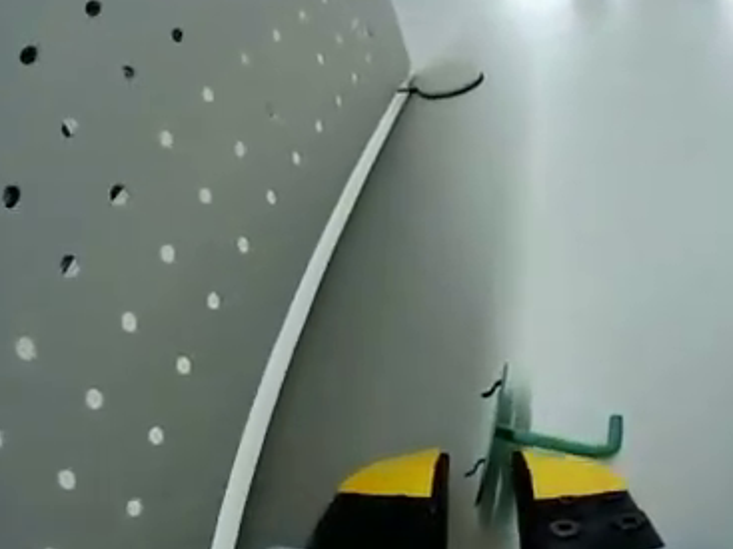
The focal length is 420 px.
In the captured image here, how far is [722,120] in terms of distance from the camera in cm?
16.2

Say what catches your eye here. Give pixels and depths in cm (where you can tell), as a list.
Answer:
- table [710, 224]: 13.2 cm
- green hook [520, 442]

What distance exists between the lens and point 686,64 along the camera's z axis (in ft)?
0.670

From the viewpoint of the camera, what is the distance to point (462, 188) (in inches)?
8.00

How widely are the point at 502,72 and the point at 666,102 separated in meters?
0.121

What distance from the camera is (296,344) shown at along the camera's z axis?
0.598 ft

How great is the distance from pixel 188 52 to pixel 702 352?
204 mm

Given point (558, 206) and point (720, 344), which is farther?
point (558, 206)

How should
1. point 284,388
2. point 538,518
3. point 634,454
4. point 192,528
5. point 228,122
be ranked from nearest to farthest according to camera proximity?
point 538,518 → point 634,454 → point 192,528 → point 228,122 → point 284,388

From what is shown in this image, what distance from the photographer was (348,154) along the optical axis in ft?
0.741

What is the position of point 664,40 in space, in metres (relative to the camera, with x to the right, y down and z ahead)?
(0.221, -0.187, 0.232)

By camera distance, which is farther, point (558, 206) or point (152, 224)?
point (558, 206)

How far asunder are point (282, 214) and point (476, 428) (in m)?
0.115

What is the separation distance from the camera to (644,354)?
0.118 m

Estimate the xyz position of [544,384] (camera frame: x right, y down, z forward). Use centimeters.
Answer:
(5.7, 3.7, 12.8)

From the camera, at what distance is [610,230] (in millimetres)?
153

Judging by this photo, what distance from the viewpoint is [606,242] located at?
15.0 centimetres

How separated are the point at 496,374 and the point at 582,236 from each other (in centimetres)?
7.0
